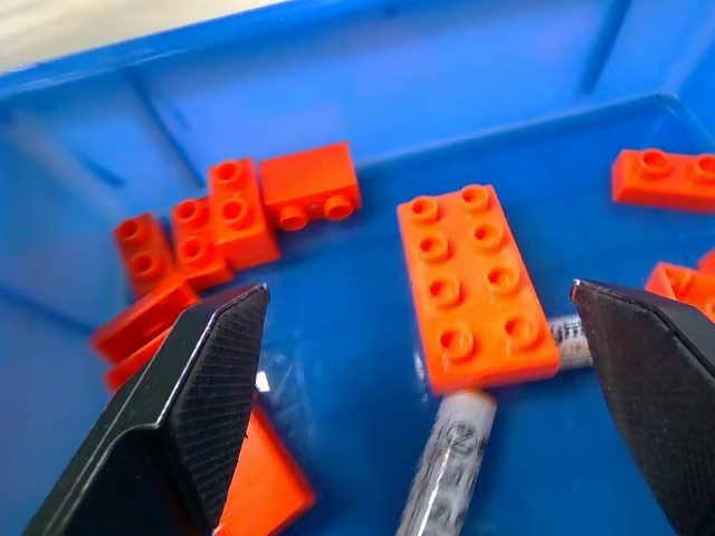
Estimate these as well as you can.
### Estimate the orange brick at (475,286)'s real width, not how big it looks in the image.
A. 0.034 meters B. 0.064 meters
A

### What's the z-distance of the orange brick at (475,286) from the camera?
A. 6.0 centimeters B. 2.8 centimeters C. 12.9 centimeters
C

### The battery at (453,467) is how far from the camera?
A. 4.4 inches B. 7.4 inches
A

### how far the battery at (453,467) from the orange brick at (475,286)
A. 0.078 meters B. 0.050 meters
B

